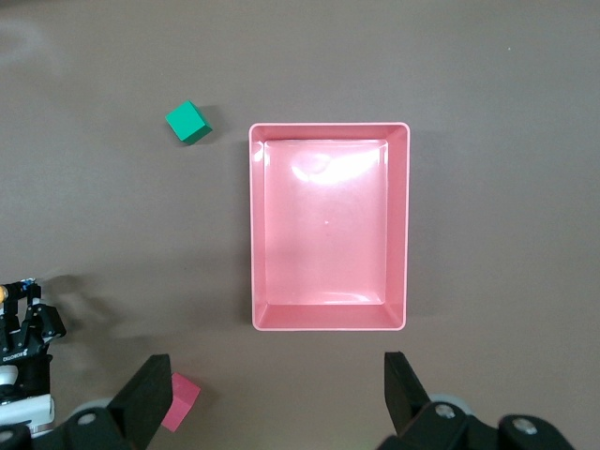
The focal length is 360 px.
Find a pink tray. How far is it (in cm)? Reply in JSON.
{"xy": [330, 182], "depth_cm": 64.1}
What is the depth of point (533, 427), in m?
0.093
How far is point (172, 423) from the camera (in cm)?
63.1
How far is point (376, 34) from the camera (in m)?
0.614
